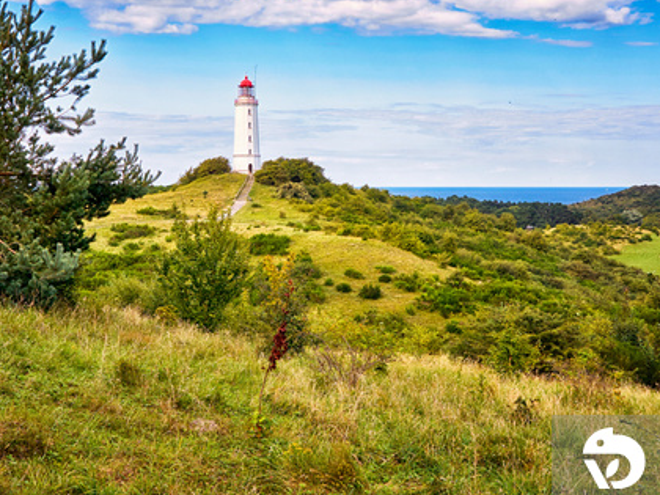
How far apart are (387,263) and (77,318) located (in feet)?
95.5

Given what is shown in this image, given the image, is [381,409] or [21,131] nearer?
[381,409]

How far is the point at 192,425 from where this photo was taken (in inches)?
208

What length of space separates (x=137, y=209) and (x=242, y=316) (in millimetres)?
40850

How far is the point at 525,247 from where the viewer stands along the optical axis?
61674 mm

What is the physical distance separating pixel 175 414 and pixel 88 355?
73.9 inches

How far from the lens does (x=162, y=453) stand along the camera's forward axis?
4546 mm

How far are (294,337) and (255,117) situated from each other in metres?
63.0

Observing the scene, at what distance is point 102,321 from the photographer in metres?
9.38

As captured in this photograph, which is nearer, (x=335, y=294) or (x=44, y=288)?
(x=44, y=288)

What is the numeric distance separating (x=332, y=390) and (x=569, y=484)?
2888 mm

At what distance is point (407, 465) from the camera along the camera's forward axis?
5.03 metres

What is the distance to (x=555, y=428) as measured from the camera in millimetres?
6037

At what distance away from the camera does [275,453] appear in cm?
496

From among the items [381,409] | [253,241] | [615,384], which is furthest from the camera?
[253,241]

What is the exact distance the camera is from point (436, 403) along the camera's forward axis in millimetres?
6552

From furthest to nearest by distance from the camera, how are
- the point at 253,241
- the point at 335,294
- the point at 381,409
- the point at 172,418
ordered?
the point at 253,241
the point at 335,294
the point at 381,409
the point at 172,418

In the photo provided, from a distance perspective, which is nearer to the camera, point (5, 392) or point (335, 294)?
point (5, 392)

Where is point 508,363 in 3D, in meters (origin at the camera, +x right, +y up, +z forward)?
(4.76, -3.11, 15.77)

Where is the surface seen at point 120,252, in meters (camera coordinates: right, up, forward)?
(-13.34, -0.30, 35.84)

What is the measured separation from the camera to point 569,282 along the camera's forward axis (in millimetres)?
44678

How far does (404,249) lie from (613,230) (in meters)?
47.8

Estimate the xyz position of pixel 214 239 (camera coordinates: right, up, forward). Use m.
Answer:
(-2.98, 0.20, 14.63)
